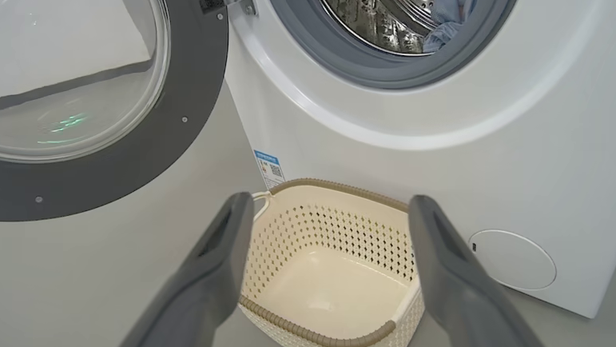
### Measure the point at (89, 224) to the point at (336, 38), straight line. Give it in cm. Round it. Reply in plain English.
The point at (89, 224) and the point at (336, 38) are 70 centimeters apart.

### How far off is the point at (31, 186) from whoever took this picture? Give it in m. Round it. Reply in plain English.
The z-distance from the camera to the point at (31, 186) is 0.45 meters.

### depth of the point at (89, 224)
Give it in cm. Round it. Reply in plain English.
The camera sees the point at (89, 224) at a depth of 88 centimeters.

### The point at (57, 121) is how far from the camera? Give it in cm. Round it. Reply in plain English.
The camera sees the point at (57, 121) at a depth of 43 centimeters.

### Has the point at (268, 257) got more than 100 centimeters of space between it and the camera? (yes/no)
No.

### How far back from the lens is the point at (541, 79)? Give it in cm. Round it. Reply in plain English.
Relative to the camera, the point at (541, 79) sits at a depth of 34 centimeters.

